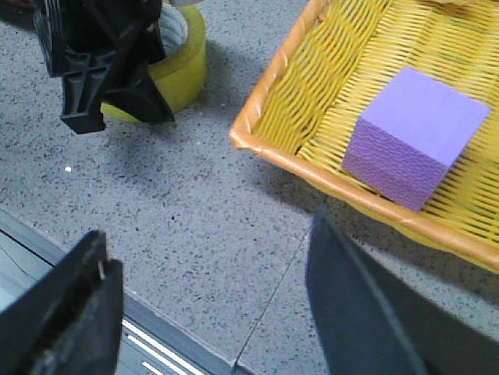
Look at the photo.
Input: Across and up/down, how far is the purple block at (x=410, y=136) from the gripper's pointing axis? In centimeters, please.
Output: It's 12.2 cm to the right and 4.0 cm down.
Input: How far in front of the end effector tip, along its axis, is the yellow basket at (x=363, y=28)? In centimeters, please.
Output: That'd be 33.5 cm.
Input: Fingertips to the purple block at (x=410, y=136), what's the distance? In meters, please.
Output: Looks like 0.223 m.
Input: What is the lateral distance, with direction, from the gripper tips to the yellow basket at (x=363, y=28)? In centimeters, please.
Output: My estimate is 13.5 cm to the right.
